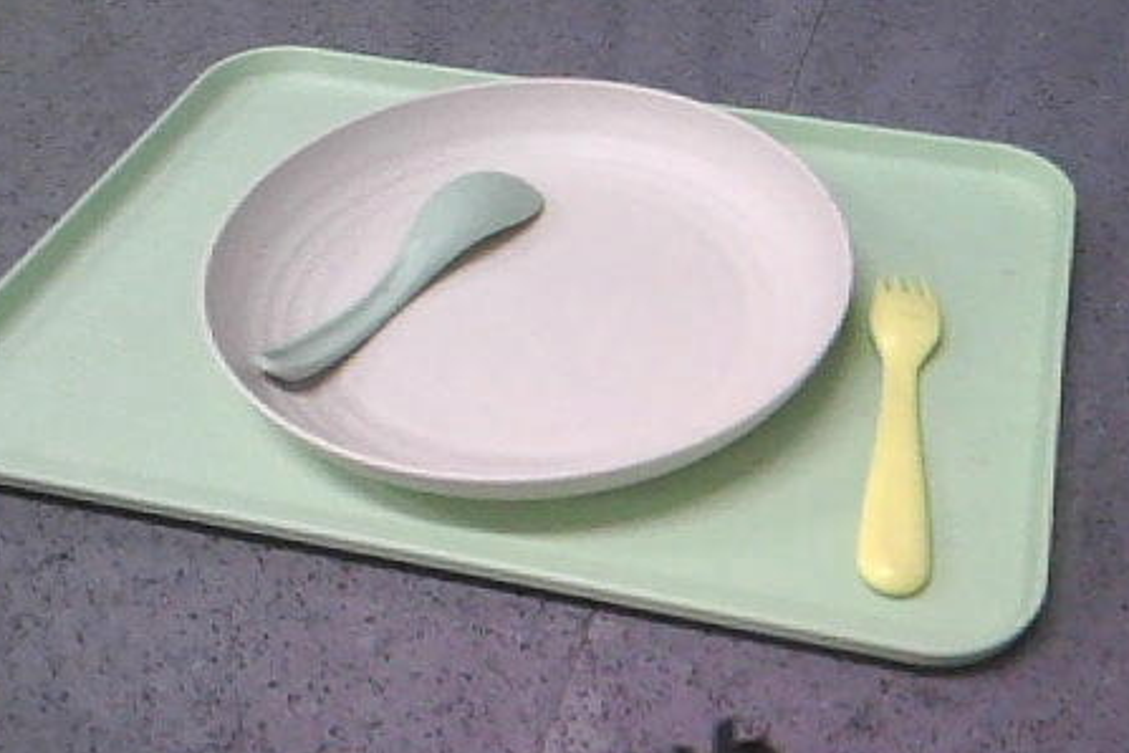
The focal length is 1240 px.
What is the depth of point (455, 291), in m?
0.467
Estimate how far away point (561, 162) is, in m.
0.510
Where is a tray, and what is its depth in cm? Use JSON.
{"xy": [77, 385], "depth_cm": 43.3}
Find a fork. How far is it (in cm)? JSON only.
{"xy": [897, 531], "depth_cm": 38.2}
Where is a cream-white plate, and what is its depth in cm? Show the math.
Location: (632, 329)
Opposite edges: (203, 288), (849, 288)
Span in the image = 849 - 203 = 646 px
Real span ≈ 22.0 cm
Depth = focal length × real span / span in the image = 1240 × 22.0 / 646 = 42.2 cm
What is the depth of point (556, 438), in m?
0.416
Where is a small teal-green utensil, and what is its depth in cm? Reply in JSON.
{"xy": [476, 208], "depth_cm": 47.4}
